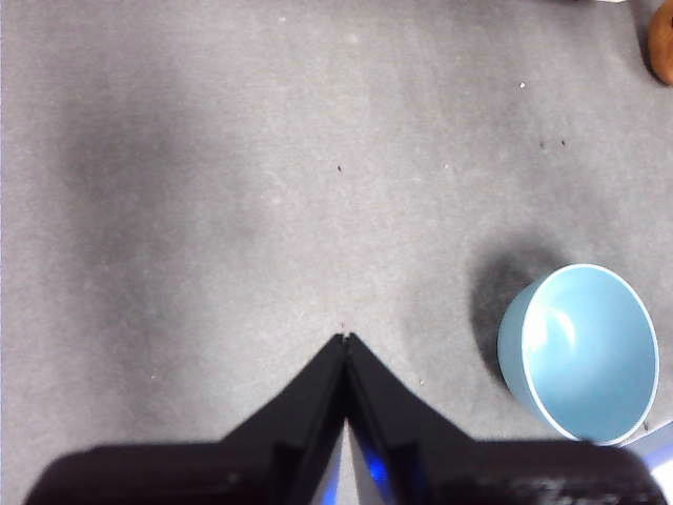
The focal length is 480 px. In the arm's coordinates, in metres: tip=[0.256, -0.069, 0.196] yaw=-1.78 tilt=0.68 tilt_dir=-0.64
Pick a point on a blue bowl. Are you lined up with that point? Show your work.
Blue bowl: at (578, 352)
Spot straight below the gripper: (249, 372)
Offset right in the picture ≈ 0.248 m
Offset up in the picture ≈ 0.016 m
Picture right, in the arm's axes = (cos(yaw), sin(yaw)) = (cos(-1.78), sin(-1.78)) = (-0.208, -0.978)
Picture up, in the arm's axes = (-sin(yaw), cos(yaw)) = (0.978, -0.208)
Move = offset right × picture right + offset up × picture up = 0.248 × (-0.208, -0.978) + 0.016 × (0.978, -0.208) = (-0.036, -0.246) m
Goal = tip + move = (0.256, -0.069) + (-0.036, -0.246) = (0.220, -0.315) m
Distance to move = √((-0.036)² + (-0.246)²) = 0.249 m
Lined up (within 0.02 m)? 0.249 ≥ 0.02, so no
